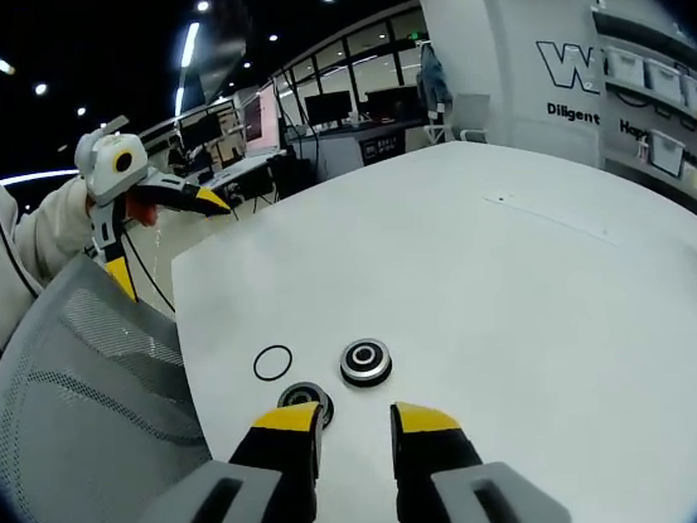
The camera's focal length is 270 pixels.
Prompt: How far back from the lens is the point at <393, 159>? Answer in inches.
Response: 33.8

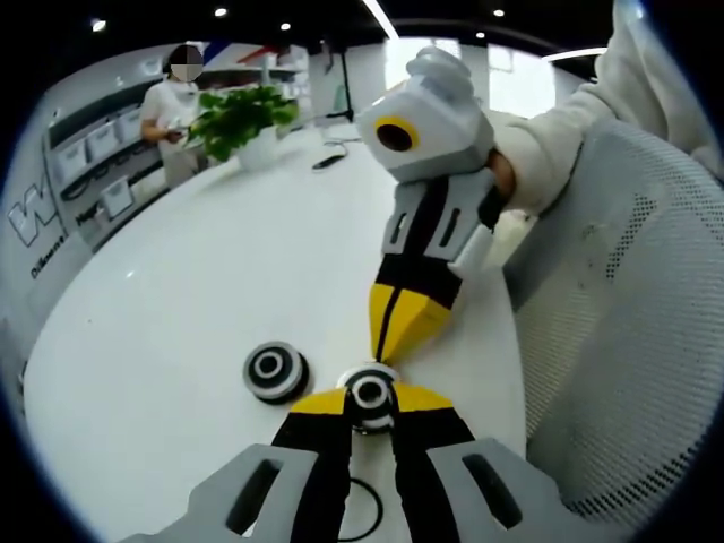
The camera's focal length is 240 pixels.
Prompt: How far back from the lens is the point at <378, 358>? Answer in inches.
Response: 5.8

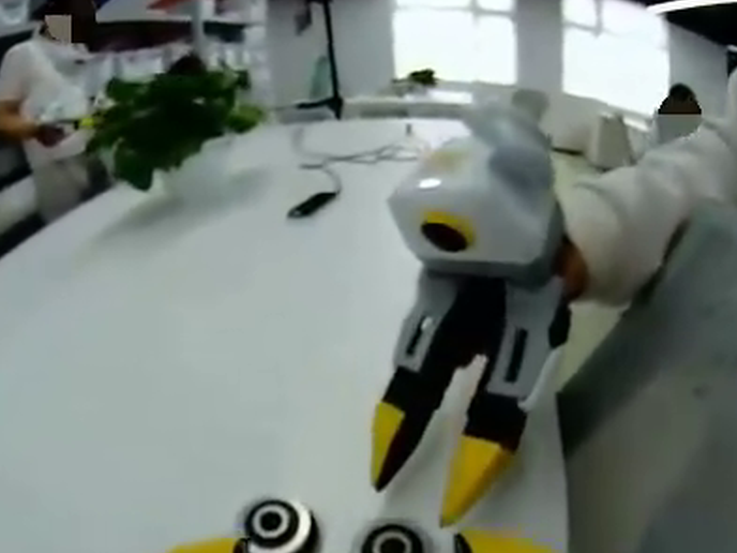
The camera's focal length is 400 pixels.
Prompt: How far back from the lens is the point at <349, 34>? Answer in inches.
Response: 175.0

